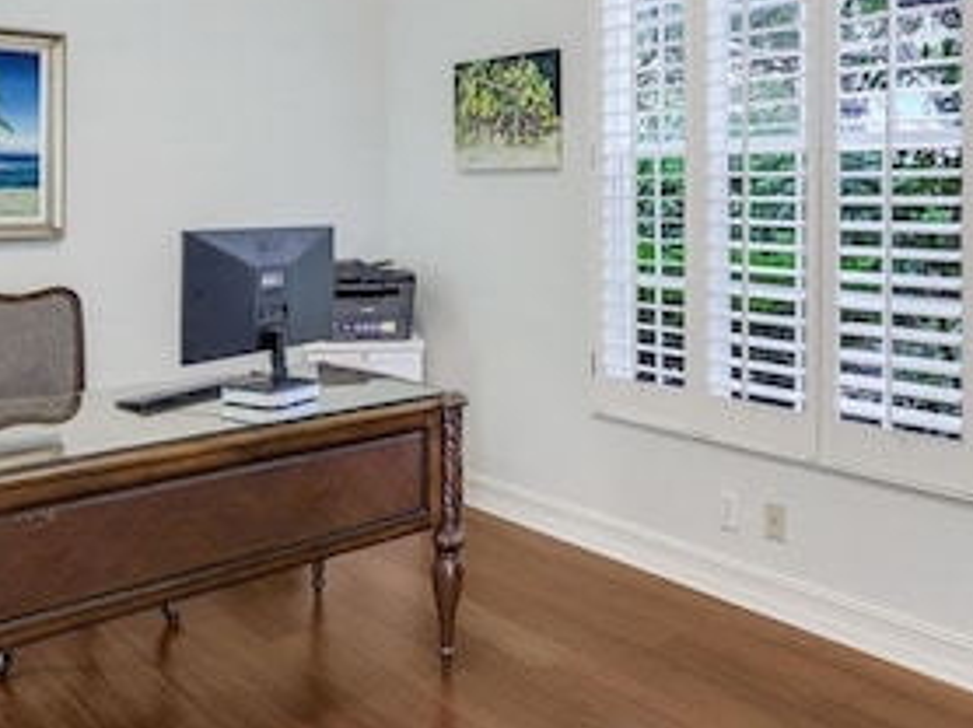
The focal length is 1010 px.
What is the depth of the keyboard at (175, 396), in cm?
270.3
